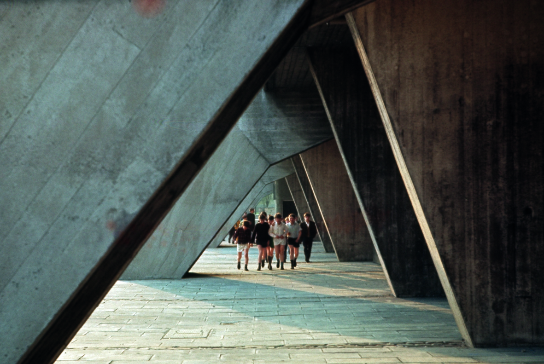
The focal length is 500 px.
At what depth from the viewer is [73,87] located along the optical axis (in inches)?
132

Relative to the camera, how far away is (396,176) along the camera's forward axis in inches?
380

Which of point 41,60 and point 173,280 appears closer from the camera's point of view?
point 41,60

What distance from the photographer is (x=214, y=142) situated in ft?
12.8

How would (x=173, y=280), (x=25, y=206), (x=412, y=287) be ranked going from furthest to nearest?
(x=173, y=280) → (x=412, y=287) → (x=25, y=206)

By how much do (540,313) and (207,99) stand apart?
4.64 meters

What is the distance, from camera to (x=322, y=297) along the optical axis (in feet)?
30.4

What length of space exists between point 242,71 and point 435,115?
3.33 metres

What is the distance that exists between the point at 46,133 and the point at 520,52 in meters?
5.16

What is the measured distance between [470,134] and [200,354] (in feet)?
13.1

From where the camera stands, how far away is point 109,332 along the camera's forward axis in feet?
22.1

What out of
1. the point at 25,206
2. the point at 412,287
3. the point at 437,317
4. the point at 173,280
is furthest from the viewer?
the point at 173,280

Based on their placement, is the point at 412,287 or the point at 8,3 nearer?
the point at 8,3

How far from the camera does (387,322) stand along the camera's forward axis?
7074 millimetres

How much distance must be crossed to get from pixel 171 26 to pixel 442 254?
404 centimetres

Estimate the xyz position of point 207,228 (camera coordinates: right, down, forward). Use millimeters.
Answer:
(-1584, 1135, 12297)

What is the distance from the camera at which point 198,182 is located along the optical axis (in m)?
12.4

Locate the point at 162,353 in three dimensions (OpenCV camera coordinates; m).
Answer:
(-1.22, 1.92, 5.65)

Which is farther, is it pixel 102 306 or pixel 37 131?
pixel 102 306

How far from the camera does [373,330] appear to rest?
21.6 ft

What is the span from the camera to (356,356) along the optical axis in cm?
537

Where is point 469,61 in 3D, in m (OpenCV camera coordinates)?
(2.31, -1.40, 5.89)

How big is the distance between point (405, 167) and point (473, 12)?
195 cm
